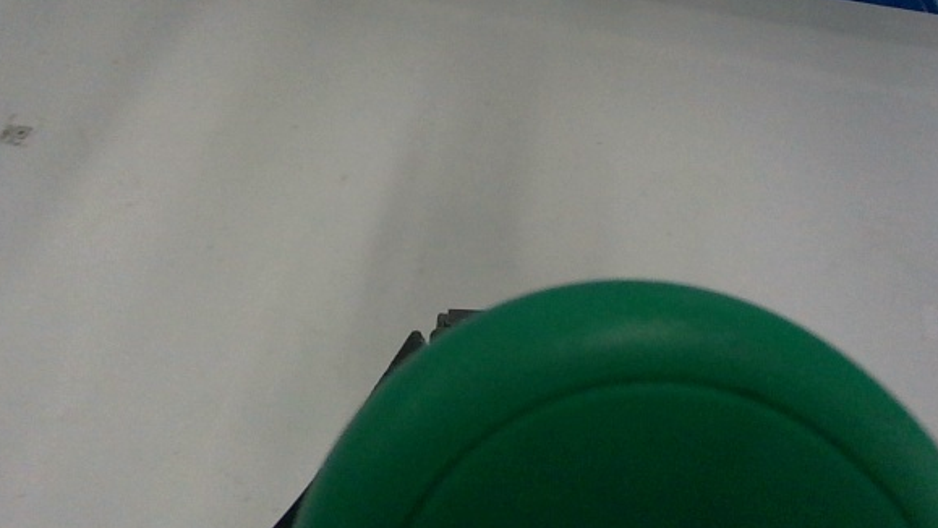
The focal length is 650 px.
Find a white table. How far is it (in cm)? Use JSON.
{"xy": [344, 83], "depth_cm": 35.6}
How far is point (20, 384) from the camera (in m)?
0.25
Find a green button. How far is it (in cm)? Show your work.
Pixel: (634, 447)
Edges: (344, 432), (925, 432)
Apparent span = 925 - 344 = 581 px
Physical span ≈ 6.0 cm
Distance from the camera = focal length · physical span / apparent span = 650 · 6.0 / 581 = 6.7 cm
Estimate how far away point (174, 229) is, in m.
0.30
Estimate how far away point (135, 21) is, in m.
0.38
